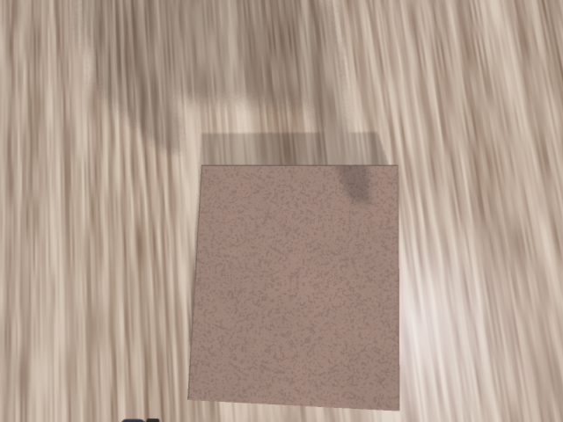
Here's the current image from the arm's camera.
**Question:** Is the separation between the box at <297, 286> and the camera under 42 cm? Return a boolean.
**Answer:** true

**Question:** What depth would a depth sensor at the camera report for the spot at pixel <61, 258>?
**Answer:** about 22.1 cm

**Question:** Check whether the distance from the camera to the spot at pixel <497, 52> is below 30 cm. Return a boolean.
**Answer:** true

**Question:** What's the camera's distance to the spot at pixel <46, 169>?
**Answer:** about 22.9 cm

**Question:** Is the distance from the camera to the spot at pixel <319, 174> smaller than the distance from the camera to the spot at pixel <9, 293>? Return a boolean.
**Answer:** true

**Question:** is the camera less than 50 cm away from the spot at pixel <77, 391>
Return a boolean.
**Answer:** true

**Question:** Where along the depth axis is the spot at pixel <495, 178>, counting from the camera?
**Answer:** about 20.0 cm

**Question:** Please determine how far apart the box at <297, 286> and the spot at pixel <46, 169> are.
**Answer:** about 13.2 cm

